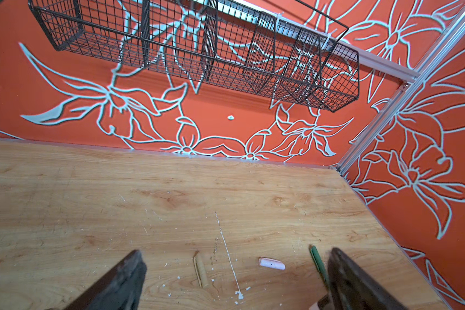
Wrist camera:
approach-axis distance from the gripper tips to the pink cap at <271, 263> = 0.197 m
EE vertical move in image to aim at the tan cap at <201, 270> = down
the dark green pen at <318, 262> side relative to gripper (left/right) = right
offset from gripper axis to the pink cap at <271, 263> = right 0.087 m, then down 0.292 m
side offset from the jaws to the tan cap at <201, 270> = left 0.058 m
